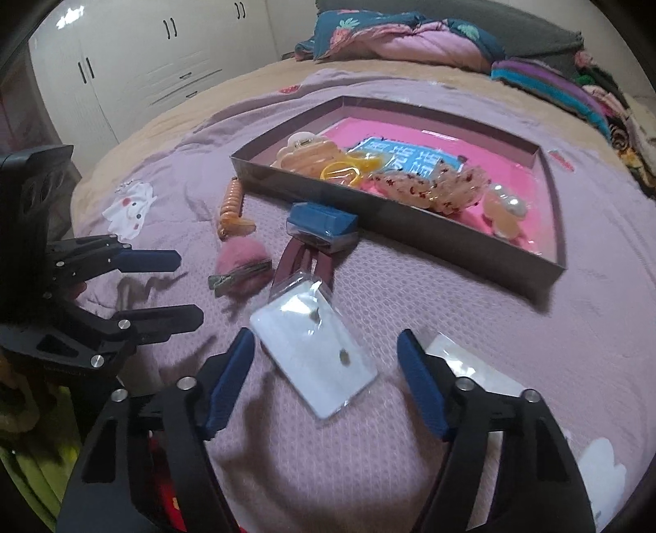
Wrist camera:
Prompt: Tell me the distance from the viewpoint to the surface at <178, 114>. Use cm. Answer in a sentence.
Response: The z-distance from the camera to the surface at <178, 114> is 71.7 cm.

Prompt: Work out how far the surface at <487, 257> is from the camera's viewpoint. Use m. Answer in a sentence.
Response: The surface at <487, 257> is at a depth of 0.138 m.

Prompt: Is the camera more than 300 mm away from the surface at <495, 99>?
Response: yes

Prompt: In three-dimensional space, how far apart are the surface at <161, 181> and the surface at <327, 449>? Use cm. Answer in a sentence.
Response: The distance separating the surface at <161, 181> and the surface at <327, 449> is roughly 39.4 cm.

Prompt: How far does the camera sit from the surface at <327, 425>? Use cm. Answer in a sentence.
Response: In camera coordinates, the surface at <327, 425> has a depth of 11.2 cm.

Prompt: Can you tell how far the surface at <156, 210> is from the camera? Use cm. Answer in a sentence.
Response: The surface at <156, 210> lies at roughly 26.1 cm from the camera.

